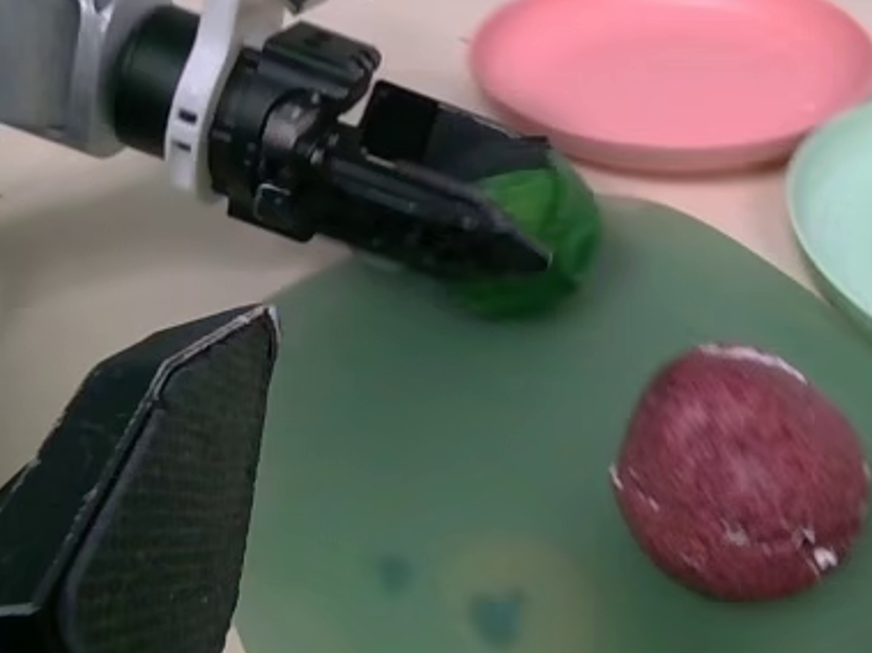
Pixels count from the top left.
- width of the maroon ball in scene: 58mm
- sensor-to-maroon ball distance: 201mm
